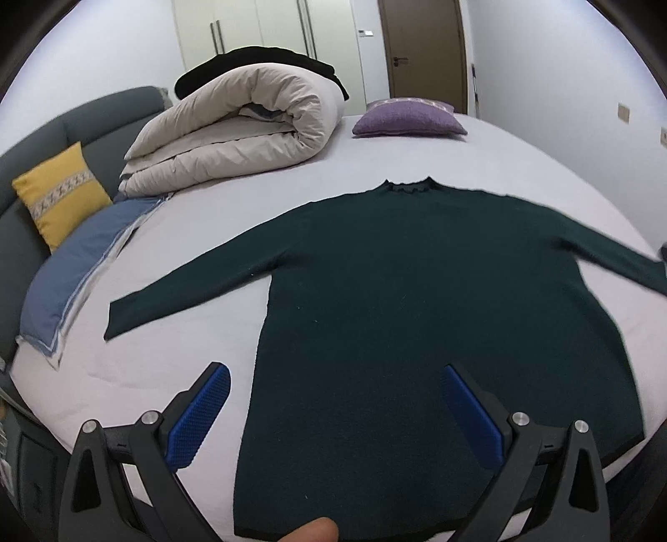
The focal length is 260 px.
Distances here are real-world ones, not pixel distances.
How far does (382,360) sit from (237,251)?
287 millimetres

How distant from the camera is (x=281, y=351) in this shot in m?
0.250

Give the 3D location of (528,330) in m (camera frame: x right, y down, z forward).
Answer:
(0.209, 0.047, 0.215)

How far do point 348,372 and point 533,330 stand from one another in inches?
8.13

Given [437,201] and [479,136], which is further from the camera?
[479,136]

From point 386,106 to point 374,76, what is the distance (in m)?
2.088

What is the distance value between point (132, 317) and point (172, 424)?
376mm

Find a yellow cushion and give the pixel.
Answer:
(58, 191)

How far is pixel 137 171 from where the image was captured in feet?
2.192

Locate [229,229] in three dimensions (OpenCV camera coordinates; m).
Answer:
(-0.200, -0.111, 0.455)

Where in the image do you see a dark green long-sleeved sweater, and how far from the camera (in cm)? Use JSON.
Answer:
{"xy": [417, 300], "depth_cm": 27.1}

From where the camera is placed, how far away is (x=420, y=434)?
172 mm

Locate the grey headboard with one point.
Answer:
[83, 113]

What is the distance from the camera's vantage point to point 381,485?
0.487ft

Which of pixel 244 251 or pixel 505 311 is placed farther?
pixel 244 251

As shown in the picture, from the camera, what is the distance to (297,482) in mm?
156

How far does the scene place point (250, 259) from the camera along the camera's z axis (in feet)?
1.208

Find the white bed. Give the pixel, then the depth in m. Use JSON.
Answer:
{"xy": [187, 329], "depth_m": 0.298}

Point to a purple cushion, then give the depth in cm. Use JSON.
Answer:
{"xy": [406, 119], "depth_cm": 69.1}

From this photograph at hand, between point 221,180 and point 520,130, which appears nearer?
point 221,180

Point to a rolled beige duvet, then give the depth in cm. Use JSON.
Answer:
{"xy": [234, 130], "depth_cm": 59.2}

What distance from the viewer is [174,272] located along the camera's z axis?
383mm

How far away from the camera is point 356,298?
288mm
